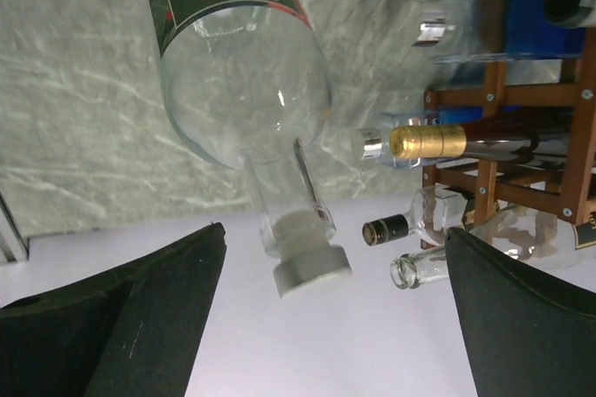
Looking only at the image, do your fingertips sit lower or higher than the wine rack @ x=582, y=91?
lower
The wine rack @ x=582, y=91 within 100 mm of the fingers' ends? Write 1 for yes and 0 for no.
0
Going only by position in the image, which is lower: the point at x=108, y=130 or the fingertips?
the fingertips
